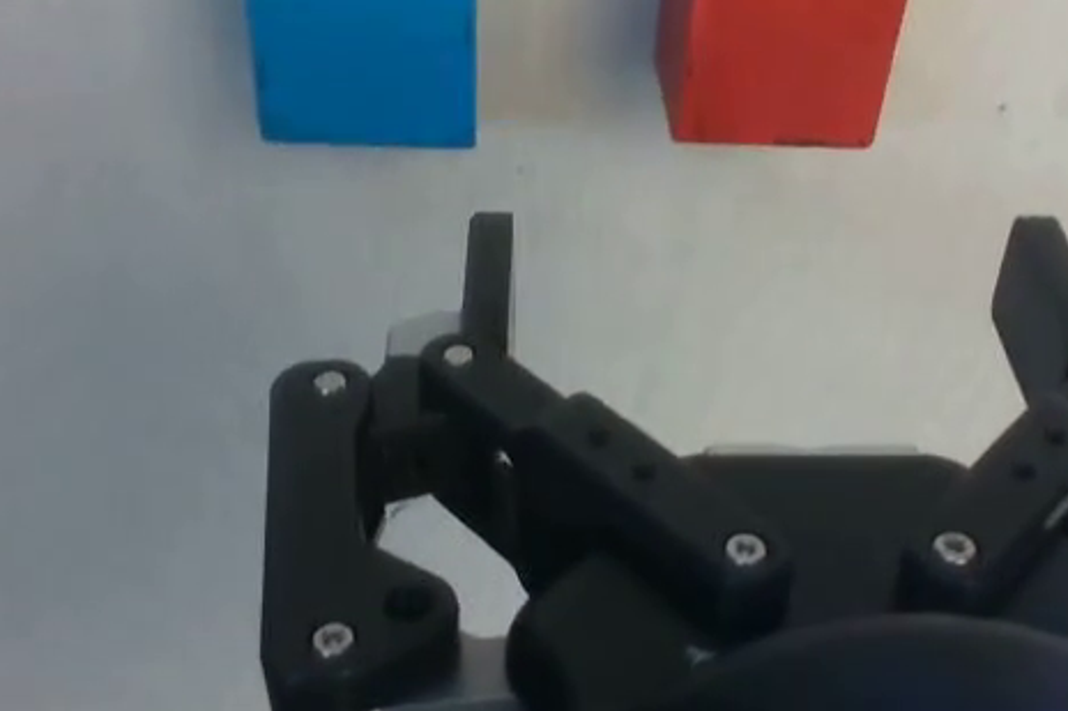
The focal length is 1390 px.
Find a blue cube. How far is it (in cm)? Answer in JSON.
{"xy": [362, 3], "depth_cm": 30.4}
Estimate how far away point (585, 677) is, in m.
0.133
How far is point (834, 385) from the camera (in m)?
0.442
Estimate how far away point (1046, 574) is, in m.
0.142
